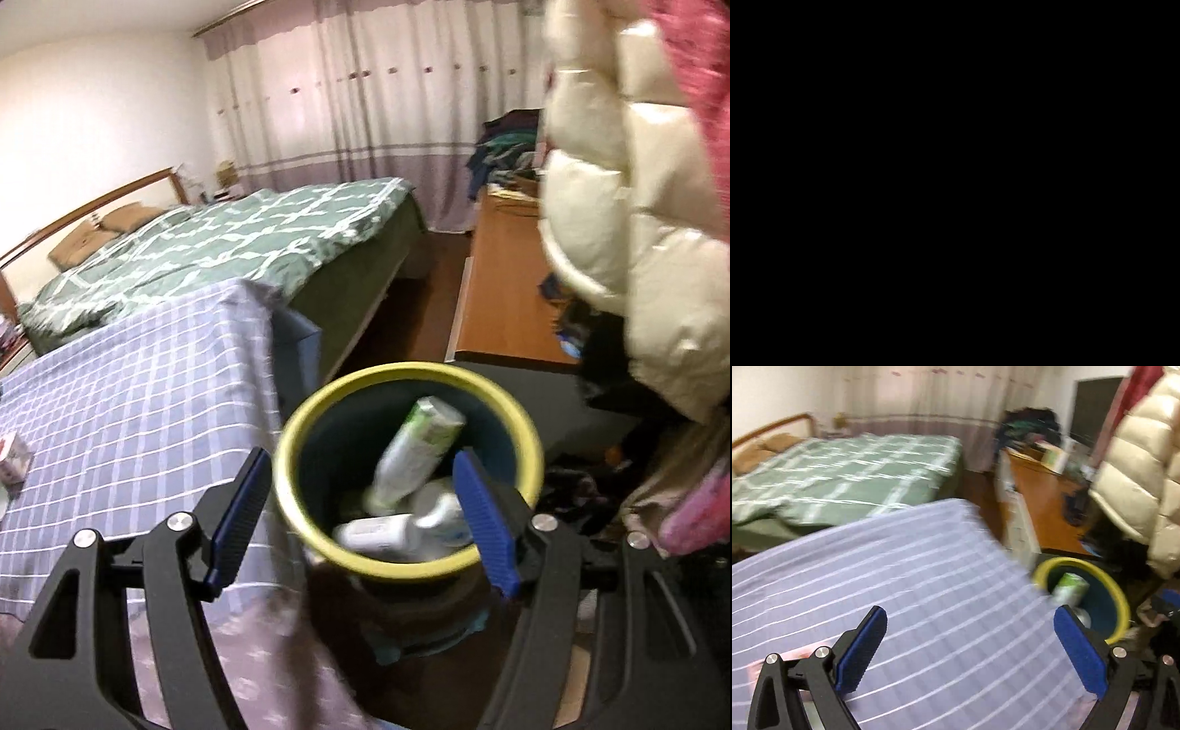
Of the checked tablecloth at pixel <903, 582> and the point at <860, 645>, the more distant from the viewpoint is the checked tablecloth at pixel <903, 582>.
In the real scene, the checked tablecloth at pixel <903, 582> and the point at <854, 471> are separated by 109 centimetres, point to point.
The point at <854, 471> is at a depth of 108 centimetres.
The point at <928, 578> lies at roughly 31 centimetres from the camera.
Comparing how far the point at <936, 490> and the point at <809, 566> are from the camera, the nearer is the point at <809, 566>.
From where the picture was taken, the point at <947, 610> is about 27 centimetres away.
